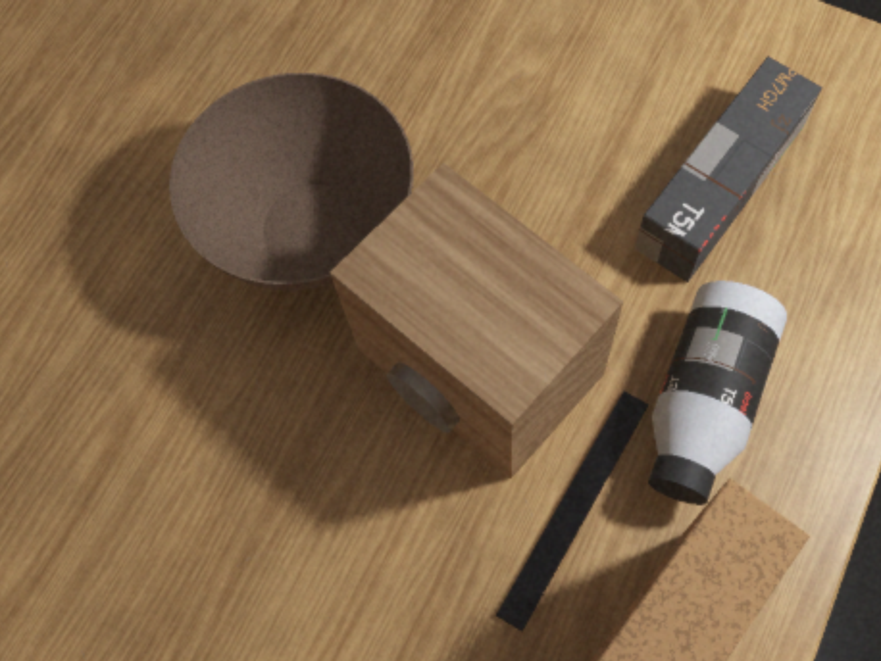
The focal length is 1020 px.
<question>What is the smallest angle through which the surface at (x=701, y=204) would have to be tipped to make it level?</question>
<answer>~0°</answer>
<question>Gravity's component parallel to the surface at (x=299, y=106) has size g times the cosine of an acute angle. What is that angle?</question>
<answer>~25°</answer>
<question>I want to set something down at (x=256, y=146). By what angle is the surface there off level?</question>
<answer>~57°</answer>
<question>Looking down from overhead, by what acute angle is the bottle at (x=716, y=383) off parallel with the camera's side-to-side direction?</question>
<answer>~67°</answer>
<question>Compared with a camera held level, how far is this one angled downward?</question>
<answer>~68°</answer>
